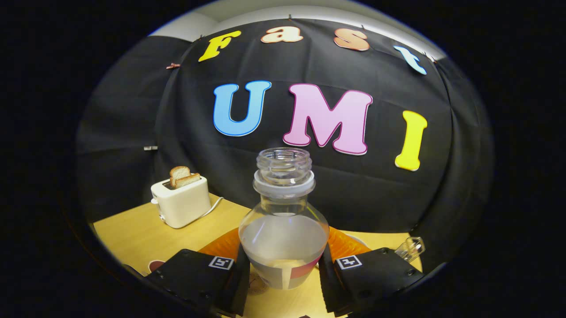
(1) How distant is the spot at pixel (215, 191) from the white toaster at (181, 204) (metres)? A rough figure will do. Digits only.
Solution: 0.35
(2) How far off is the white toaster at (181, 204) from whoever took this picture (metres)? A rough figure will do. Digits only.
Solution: 0.37
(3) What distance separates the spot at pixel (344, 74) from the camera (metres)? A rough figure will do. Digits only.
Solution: 0.48
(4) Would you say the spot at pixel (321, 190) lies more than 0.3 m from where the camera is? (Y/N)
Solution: Y
